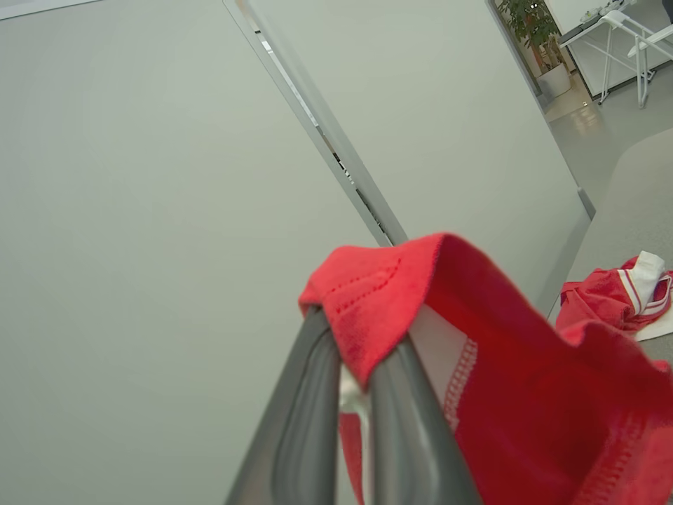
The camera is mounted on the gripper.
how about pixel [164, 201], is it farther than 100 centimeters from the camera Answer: No
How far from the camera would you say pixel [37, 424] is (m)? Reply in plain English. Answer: The range from the camera to pixel [37, 424] is 0.378 meters.
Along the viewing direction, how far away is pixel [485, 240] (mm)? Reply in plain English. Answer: Seen from the camera, pixel [485, 240] lies at a depth of 934 millimeters.
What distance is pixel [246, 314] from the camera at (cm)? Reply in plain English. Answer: Relative to the camera, pixel [246, 314] sits at a depth of 55.9 centimeters.
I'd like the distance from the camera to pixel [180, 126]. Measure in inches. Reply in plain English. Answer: In camera coordinates, pixel [180, 126] has a depth of 22.2 inches.
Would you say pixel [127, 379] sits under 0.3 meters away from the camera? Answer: No
